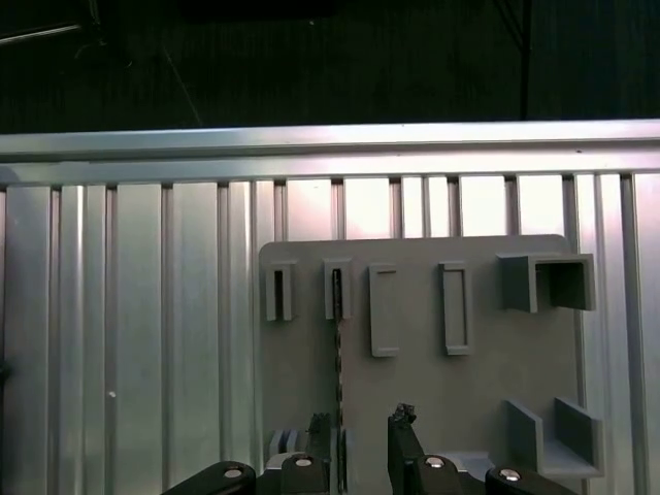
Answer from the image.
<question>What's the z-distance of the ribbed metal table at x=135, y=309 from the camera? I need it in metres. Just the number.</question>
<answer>0.28</answer>
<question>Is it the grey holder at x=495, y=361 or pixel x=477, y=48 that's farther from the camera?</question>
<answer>pixel x=477, y=48</answer>
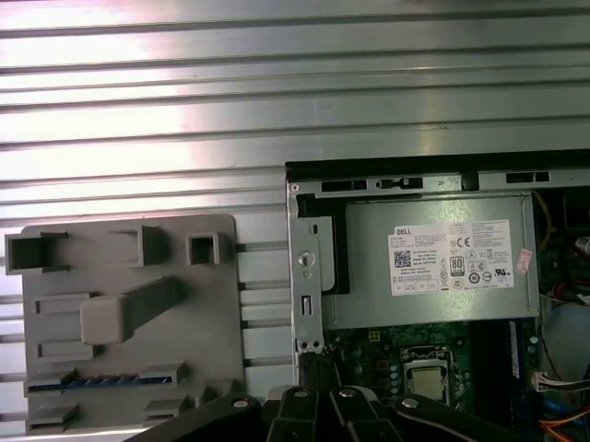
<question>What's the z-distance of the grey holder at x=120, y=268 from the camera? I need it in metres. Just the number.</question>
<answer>0.37</answer>
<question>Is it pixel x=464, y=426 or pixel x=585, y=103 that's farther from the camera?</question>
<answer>pixel x=585, y=103</answer>
